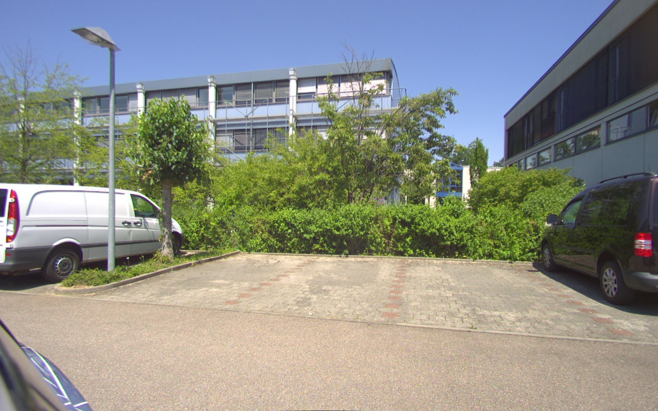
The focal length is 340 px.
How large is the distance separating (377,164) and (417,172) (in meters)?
1.60

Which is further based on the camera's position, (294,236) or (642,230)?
(294,236)

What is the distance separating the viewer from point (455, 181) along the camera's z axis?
11.5m

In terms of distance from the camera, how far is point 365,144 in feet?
33.1

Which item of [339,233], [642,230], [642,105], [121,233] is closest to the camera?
[642,230]

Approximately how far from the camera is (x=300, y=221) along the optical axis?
33.0 feet

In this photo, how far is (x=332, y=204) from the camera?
33.0ft

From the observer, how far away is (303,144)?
37.9ft

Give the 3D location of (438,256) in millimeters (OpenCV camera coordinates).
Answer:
(3136, 1395, 9394)

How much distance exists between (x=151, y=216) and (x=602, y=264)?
9.53m

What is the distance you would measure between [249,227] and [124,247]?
329 cm

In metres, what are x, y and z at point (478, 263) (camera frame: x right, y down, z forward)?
(3.78, 1.41, 8.35)

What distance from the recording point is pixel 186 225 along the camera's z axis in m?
11.1

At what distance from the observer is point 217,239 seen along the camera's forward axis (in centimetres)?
1120

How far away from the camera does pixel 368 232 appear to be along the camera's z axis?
950 cm

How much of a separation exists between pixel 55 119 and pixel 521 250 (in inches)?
902

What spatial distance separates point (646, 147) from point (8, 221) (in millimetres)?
17588

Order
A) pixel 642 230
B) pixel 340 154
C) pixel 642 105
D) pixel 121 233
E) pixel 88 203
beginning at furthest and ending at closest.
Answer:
pixel 642 105 → pixel 340 154 → pixel 121 233 → pixel 88 203 → pixel 642 230

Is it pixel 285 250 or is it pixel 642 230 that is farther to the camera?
pixel 285 250

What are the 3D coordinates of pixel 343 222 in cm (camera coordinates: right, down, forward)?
(55, 49, 953)

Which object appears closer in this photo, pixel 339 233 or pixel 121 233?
pixel 121 233

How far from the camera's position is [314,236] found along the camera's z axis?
981cm

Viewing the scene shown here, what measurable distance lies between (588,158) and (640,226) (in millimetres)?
14146
